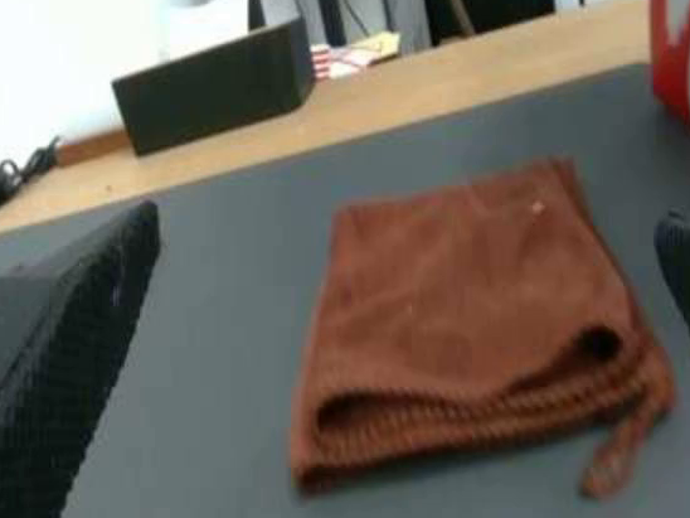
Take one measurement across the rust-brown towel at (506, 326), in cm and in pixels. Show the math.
Actual size ≈ 14.2 cm
Edges: (314, 322), (647, 329)
Size in pixels = √((647 - 314)² + (329 - 322)²) = 333 px
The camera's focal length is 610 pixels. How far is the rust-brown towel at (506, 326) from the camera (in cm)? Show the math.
Distance = focal length · actual size / size in pixels = 610 · 14.2 / 333 = 26.0 cm
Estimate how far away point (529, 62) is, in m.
0.58
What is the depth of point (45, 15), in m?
0.87
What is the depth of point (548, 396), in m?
0.21
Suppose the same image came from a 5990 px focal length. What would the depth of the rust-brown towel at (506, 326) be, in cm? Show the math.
Distance = focal length · actual size / size in pixels = 5990 · 14.2 / 333 = 255.4 cm
